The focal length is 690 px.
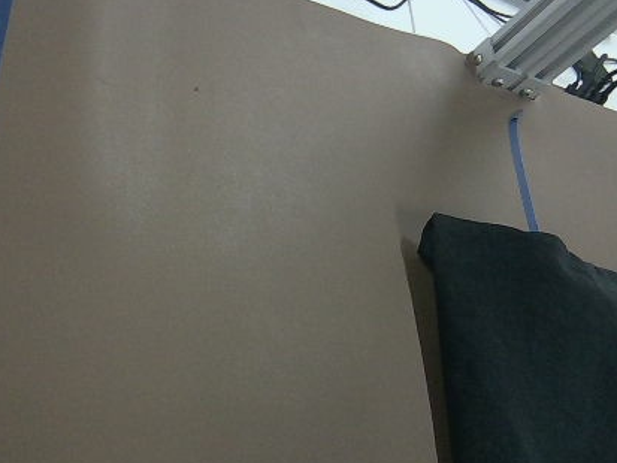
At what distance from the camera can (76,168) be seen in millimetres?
376

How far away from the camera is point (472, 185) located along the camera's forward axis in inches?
20.86

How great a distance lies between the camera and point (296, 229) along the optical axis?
0.43 m

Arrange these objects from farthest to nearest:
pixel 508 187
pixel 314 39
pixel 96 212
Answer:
pixel 508 187
pixel 314 39
pixel 96 212

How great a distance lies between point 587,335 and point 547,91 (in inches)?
9.76

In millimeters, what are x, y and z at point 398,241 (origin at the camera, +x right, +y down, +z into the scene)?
(60, 6, 469)

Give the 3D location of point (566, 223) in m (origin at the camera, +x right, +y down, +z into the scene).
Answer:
(0.209, -0.007, 0.567)

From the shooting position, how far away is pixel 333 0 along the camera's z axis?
721 millimetres

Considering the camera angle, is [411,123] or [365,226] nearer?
[365,226]

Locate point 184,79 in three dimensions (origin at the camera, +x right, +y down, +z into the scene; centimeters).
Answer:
(-7.9, -9.7, 43.9)

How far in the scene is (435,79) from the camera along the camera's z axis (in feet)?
1.85

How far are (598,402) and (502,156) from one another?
0.20 metres

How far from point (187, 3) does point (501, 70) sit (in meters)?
0.26

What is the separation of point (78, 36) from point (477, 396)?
1.068 feet

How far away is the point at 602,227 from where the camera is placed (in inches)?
23.14

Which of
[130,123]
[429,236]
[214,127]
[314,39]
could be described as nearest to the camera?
[130,123]

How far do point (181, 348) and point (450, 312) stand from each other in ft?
0.59

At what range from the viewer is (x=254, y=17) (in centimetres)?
49.5

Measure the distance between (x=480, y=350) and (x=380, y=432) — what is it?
3.56 inches

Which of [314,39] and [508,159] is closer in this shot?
[314,39]

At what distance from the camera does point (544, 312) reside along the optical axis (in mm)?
480

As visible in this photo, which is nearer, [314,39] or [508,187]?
[314,39]

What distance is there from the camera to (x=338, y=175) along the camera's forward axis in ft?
1.53
